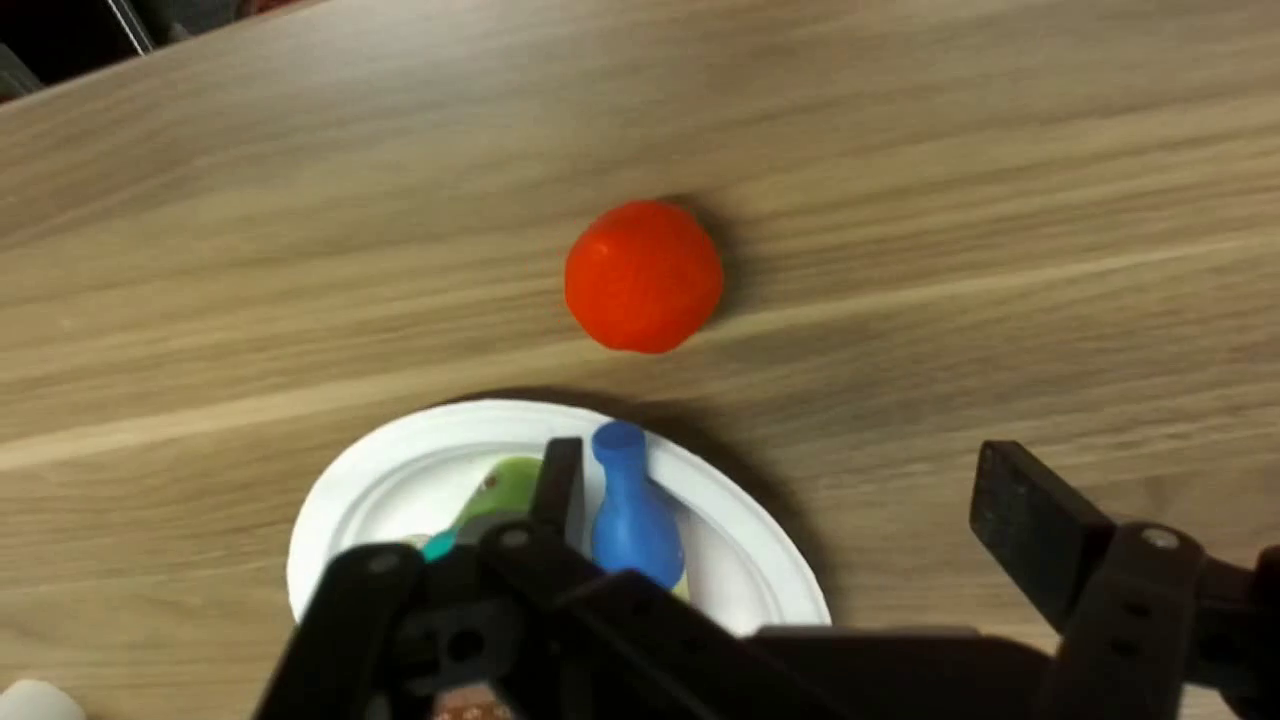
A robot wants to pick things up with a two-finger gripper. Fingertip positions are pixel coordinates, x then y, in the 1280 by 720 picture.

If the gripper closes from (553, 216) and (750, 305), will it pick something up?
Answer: Yes

